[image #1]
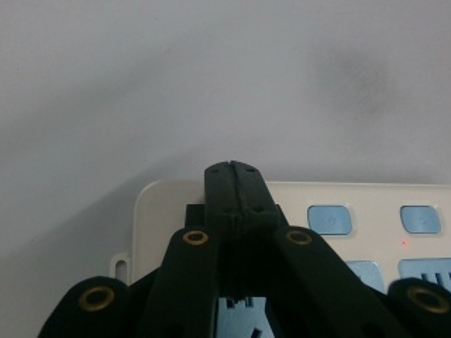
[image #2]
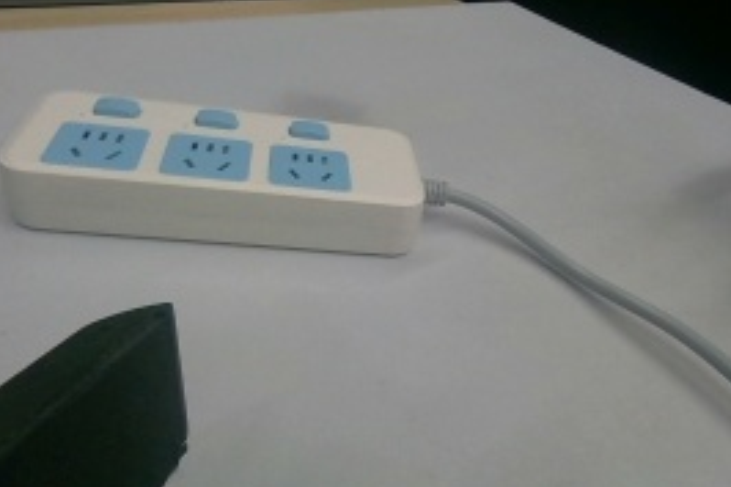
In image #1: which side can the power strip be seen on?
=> Right
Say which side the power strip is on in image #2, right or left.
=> Left
